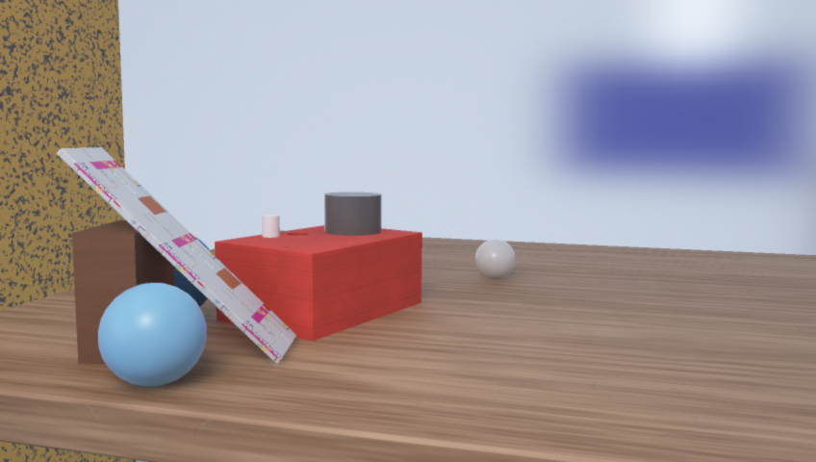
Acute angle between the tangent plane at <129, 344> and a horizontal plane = 86 degrees
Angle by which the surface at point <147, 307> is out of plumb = 44 degrees
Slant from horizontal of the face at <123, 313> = 51 degrees
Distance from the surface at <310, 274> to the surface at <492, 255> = 10 inches
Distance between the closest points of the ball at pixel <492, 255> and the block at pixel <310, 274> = 4 inches
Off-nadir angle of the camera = 83 degrees
